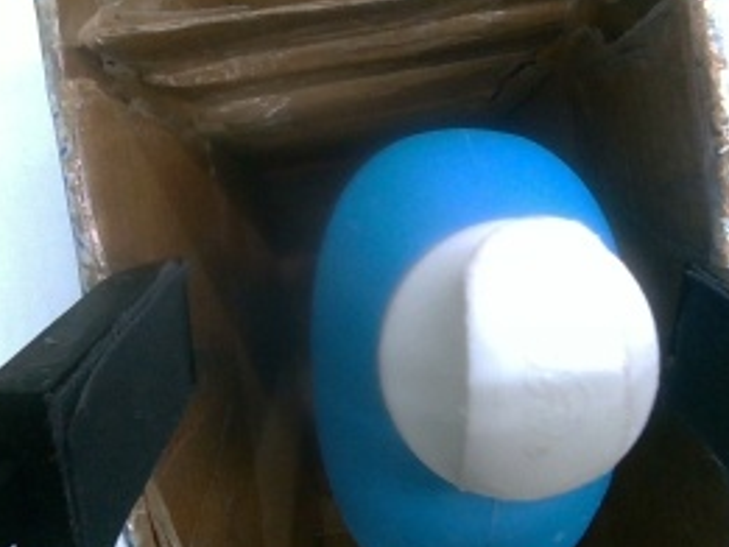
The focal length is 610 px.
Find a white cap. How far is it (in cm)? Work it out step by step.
Pixel: (518, 333)
Edge pixels: (499, 221), (538, 497)
Apparent size = sqrt((538 - 499)^2 + (497 - 221)^2) = 279 px
True size ≈ 3.0 cm
Depth = focal length * true size / apparent size = 610 * 3.0 / 279 = 6.6 cm
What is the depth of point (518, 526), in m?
0.095
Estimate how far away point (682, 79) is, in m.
0.098
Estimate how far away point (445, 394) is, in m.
0.065
